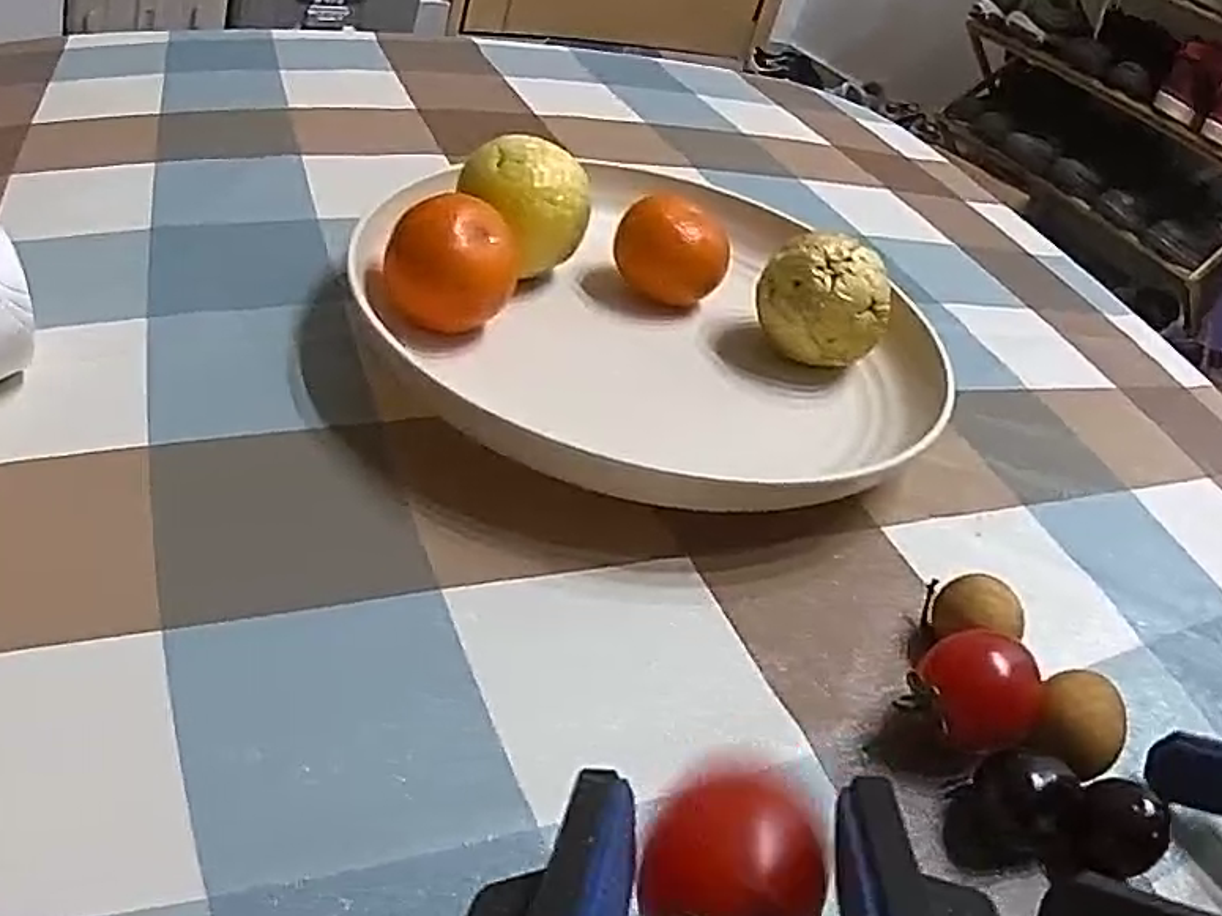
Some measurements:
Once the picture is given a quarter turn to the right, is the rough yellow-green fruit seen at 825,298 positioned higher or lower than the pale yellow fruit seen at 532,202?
lower
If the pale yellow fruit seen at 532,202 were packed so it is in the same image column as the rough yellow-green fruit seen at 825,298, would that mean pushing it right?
yes
